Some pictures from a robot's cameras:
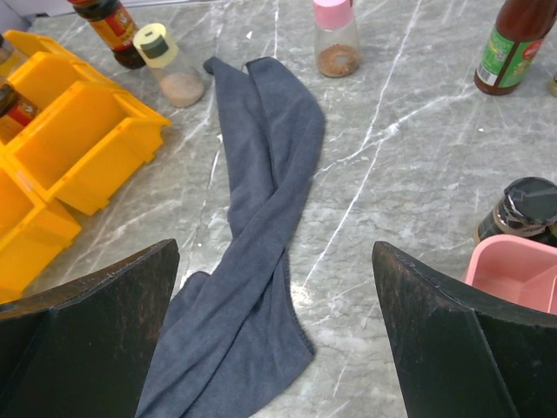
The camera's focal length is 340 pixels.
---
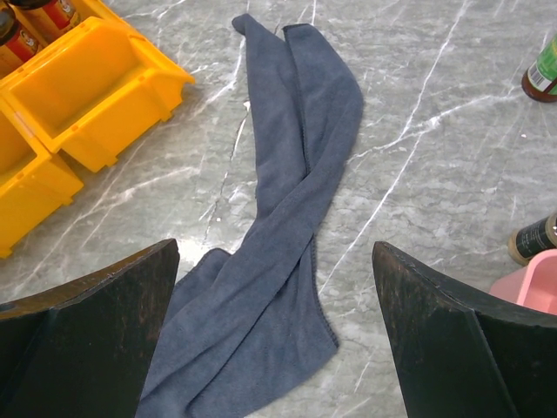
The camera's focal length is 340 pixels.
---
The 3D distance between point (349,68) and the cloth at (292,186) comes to seven inches.
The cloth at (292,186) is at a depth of fifteen inches.
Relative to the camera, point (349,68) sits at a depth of seventeen inches.
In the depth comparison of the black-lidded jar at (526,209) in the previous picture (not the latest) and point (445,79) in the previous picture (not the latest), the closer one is the black-lidded jar at (526,209) in the previous picture (not the latest).
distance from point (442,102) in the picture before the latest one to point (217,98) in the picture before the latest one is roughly twelve inches
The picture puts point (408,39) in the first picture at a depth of nineteen inches.
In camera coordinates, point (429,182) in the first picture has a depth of sixteen inches.
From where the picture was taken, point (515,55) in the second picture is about seventeen inches away.
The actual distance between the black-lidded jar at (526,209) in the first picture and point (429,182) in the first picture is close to six inches.
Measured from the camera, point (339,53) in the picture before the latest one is eighteen inches away.
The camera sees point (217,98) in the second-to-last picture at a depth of nineteen inches.
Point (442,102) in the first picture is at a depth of seventeen inches.
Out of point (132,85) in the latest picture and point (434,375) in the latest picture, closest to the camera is point (434,375) in the latest picture.
